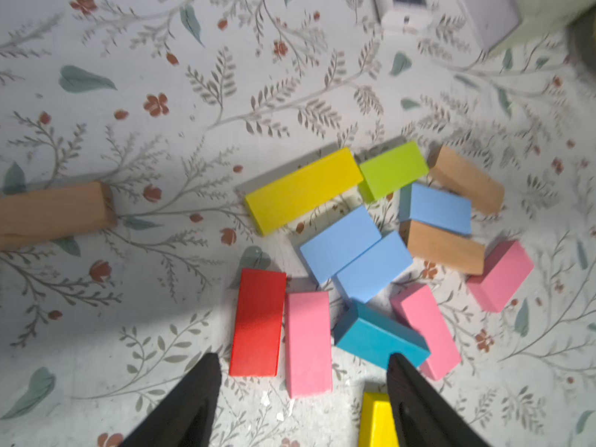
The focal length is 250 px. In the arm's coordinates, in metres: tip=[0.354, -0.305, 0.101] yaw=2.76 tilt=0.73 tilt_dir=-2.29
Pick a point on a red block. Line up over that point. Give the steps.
Red block: at (258, 321)
Going straight down, the gripper lands at: (271, 330)
Gap right in the picture: about -0.009 m
Gap up in the picture: about 0.005 m
Picture right, in the arm's axes = (cos(yaw), sin(yaw)) = (cos(2.76), sin(2.76)) = (-0.928, 0.372)
Picture up, in the arm's axes = (-sin(yaw), cos(yaw)) = (-0.372, -0.928)
Move = gap right * picture right + gap up * picture up = -0.009 * (-0.928, 0.372) + 0.005 * (-0.372, -0.928) = (0.006, -0.008) m
Goal = tip + move = (0.354, -0.305) + (0.006, -0.008) = (0.360, -0.313) m
Length of the move = sqrt(0.006^2 + (-0.008)^2) = 0.010 m
Lined up already (within 0.02 m)? 0.010 < 0.02, so yes
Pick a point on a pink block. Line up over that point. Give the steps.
Pink block: at (308, 342)
Going straight down, the gripper lands at: (271, 330)
Gap right in the picture: about 0.025 m
Gap up in the picture: about -0.008 m
Picture right, in the arm's axes = (cos(yaw), sin(yaw)) = (cos(2.76), sin(2.76)) = (-0.928, 0.372)
Picture up, in the arm's axes = (-sin(yaw), cos(yaw)) = (-0.372, -0.928)
Move = gap right * picture right + gap up * picture up = 0.025 * (-0.928, 0.372) + (-0.008) * (-0.372, -0.928) = (-0.020, 0.017) m
Goal = tip + move = (0.354, -0.305) + (-0.020, 0.017) = (0.334, -0.288) m
Length of the move = sqrt((-0.020)^2 + 0.017^2) = 0.026 m
Lined up already (within 0.02 m)? 0.026 >= 0.02, so no
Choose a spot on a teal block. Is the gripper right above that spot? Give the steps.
Teal block: at (379, 336)
Going straight down, the gripper lands at: (271, 330)
Gap right in the picture: about 0.070 m
Gap up in the picture: about -0.005 m
Picture right, in the arm's axes = (cos(yaw), sin(yaw)) = (cos(2.76), sin(2.76)) = (-0.928, 0.372)
Picture up, in the arm's axes = (-sin(yaw), cos(yaw)) = (-0.372, -0.928)
Move = gap right * picture right + gap up * picture up = 0.070 * (-0.928, 0.372) + (-0.005) * (-0.372, -0.928) = (-0.063, 0.031) m
Goal = tip + move = (0.354, -0.305) + (-0.063, 0.031) = (0.291, -0.274) m
Length of the move = sqrt((-0.063)^2 + 0.031^2) = 0.070 m
Lined up (within 0.02 m)? 0.070 >= 0.02, so no
